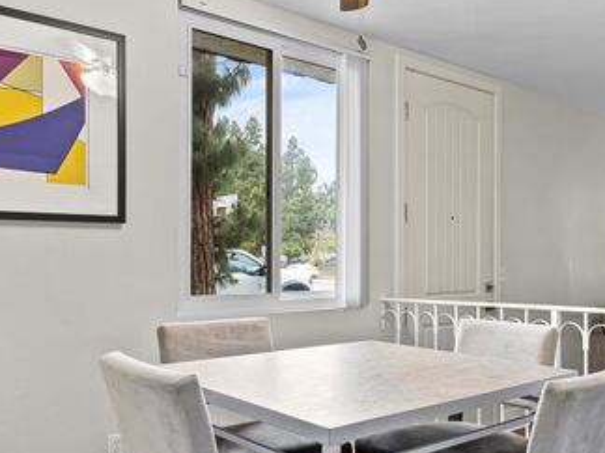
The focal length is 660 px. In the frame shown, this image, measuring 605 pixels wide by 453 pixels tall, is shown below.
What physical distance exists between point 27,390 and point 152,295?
0.58 m

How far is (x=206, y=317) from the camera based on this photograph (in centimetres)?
306

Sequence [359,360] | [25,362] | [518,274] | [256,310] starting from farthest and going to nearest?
[518,274]
[256,310]
[25,362]
[359,360]

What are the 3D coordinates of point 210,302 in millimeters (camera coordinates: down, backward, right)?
(356, -3107, -411)

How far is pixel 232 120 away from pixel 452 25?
4.03 feet

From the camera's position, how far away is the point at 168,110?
118 inches

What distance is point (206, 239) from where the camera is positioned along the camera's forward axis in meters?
3.17

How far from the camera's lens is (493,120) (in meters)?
4.31

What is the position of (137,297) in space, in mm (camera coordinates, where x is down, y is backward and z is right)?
(301, -2861, -671)

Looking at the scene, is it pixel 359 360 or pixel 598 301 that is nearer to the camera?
pixel 359 360

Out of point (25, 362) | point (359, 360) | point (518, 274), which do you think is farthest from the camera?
point (518, 274)

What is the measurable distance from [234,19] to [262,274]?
1.20 meters

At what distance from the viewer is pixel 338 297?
3.56 metres

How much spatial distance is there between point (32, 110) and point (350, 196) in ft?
5.20

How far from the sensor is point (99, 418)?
2.76 m

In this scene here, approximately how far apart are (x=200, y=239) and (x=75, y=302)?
65cm

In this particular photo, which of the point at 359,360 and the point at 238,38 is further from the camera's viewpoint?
the point at 238,38

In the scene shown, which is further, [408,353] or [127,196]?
[127,196]

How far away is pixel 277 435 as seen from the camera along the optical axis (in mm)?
2188

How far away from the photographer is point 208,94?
3212mm

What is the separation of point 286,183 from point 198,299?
0.75m

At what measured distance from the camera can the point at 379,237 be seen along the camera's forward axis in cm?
364

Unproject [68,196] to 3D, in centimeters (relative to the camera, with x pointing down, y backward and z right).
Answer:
(-11, -271, -88)
